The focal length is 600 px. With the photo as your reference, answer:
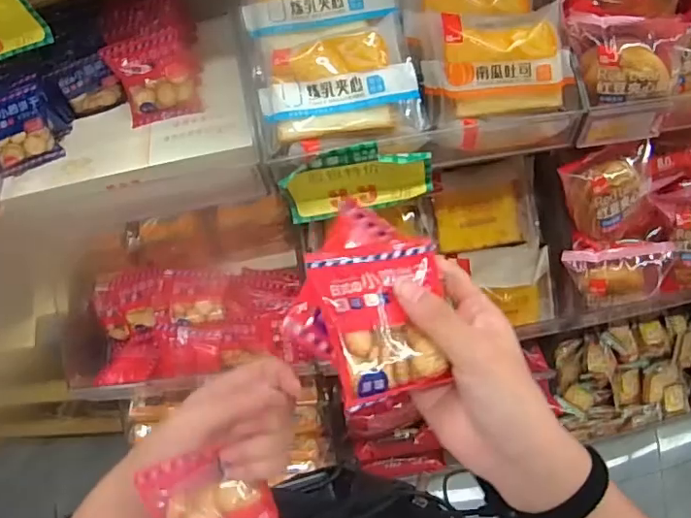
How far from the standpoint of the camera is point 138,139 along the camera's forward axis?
0.574 m

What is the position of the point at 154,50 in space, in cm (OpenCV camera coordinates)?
(-18.3, -20.8, 54.7)

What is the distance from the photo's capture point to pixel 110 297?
28.20 inches

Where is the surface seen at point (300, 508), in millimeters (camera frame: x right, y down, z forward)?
(-30, 206, 466)

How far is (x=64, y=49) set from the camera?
0.557 metres

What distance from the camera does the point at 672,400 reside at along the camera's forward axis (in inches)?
30.55

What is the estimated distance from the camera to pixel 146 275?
2.331 feet

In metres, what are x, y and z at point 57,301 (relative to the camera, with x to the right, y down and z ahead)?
(-0.347, 0.053, 0.665)

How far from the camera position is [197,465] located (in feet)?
1.088

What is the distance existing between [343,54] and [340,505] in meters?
0.375

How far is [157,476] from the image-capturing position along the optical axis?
31.6cm

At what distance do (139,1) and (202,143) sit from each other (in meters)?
0.167

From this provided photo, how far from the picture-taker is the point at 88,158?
1.877 feet

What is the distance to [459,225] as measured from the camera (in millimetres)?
678
